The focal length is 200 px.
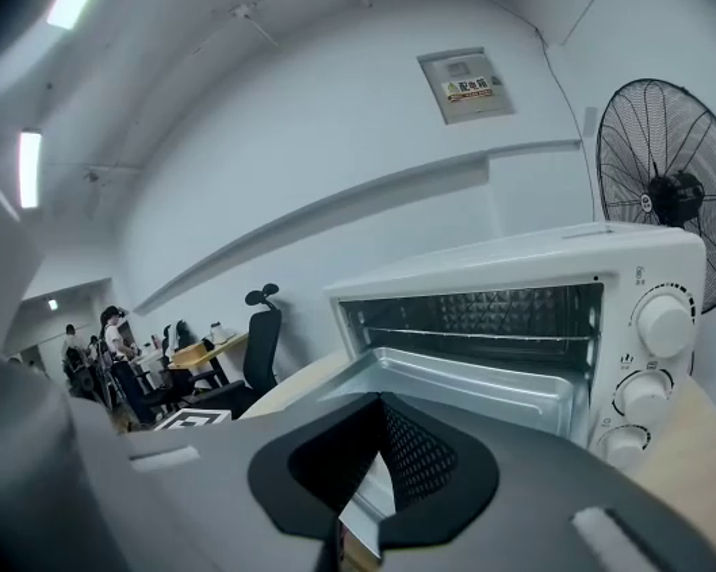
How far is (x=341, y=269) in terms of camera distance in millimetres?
1356

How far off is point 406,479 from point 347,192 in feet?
4.175

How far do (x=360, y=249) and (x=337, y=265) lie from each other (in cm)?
19.2

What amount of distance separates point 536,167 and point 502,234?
1.478ft

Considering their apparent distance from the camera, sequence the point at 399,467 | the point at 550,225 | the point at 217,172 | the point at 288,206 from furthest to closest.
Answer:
the point at 217,172 > the point at 288,206 > the point at 550,225 > the point at 399,467

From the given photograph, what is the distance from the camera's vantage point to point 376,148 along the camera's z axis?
3.343 ft

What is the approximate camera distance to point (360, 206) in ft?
4.080

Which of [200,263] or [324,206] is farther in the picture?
[200,263]

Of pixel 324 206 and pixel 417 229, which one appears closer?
pixel 417 229

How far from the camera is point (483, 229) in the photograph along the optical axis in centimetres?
104.3

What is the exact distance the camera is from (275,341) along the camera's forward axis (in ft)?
4.000

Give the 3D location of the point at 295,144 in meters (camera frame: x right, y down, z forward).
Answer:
(-0.412, -0.898, 1.153)

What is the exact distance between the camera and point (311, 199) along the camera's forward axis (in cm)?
118.9

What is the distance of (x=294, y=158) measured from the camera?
117.4cm

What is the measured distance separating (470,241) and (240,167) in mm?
1661

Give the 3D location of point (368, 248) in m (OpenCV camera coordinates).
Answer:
(0.066, -0.240, 1.277)

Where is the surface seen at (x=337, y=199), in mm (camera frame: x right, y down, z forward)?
(-134, -542, 1240)

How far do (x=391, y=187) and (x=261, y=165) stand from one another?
0.896 m

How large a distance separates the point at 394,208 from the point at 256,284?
47.57 inches

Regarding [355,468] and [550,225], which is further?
[550,225]

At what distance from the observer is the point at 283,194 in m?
1.240

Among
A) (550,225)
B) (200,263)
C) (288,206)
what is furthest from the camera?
(200,263)

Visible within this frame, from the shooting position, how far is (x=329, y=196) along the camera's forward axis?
117.0cm
